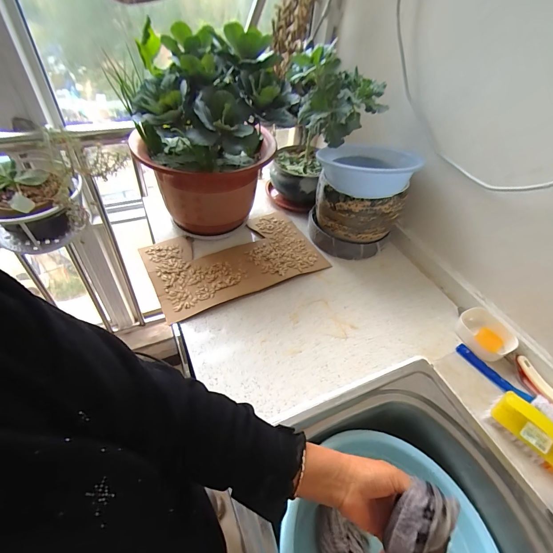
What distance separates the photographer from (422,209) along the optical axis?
78.5 cm

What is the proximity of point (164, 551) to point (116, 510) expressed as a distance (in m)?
0.098

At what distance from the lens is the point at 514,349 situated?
23.96 inches

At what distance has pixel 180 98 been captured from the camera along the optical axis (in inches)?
22.22

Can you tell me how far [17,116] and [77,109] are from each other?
26.27 inches

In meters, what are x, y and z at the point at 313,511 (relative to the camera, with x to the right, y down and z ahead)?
(0.064, 0.408, 0.545)

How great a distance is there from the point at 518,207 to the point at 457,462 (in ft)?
1.523

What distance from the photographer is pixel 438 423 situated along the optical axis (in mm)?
549

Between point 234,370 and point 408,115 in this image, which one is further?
point 408,115

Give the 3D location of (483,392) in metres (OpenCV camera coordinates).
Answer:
(0.387, 0.217, 0.586)

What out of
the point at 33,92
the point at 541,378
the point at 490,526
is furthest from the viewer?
the point at 33,92

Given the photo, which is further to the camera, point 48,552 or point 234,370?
point 234,370

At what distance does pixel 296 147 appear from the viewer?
0.983 meters

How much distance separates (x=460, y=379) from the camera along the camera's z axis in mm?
602

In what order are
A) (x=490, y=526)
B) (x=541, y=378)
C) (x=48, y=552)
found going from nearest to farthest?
(x=48, y=552), (x=490, y=526), (x=541, y=378)

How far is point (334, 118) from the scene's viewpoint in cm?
69.4

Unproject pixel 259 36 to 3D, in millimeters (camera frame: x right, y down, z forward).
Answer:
(-34, -494, 647)

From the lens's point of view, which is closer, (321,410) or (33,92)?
(321,410)

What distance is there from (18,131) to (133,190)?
0.362m

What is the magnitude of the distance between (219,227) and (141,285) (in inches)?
26.43

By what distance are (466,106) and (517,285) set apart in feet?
1.285

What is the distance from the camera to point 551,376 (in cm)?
58.5

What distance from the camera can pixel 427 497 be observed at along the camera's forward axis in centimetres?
34.9
